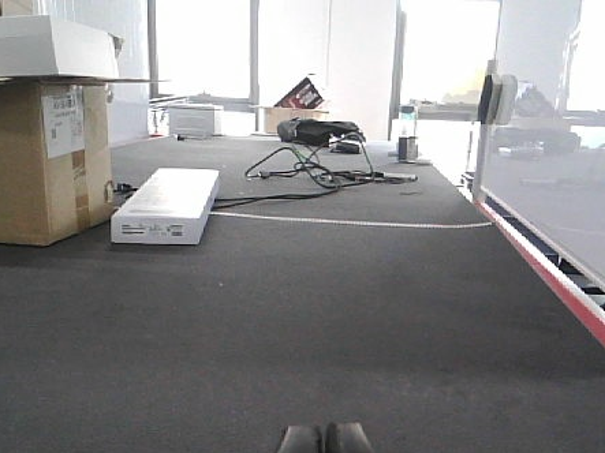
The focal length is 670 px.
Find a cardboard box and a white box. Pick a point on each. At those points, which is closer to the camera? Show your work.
Cardboard box: at (2, 163), depth ≈ 102.0 cm
White box: at (168, 210), depth ≈ 114.7 cm
Compare the depths: 102.0 < 114.7
Closer: cardboard box
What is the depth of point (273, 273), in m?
0.977
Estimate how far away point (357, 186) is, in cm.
184.0
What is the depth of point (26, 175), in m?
1.023
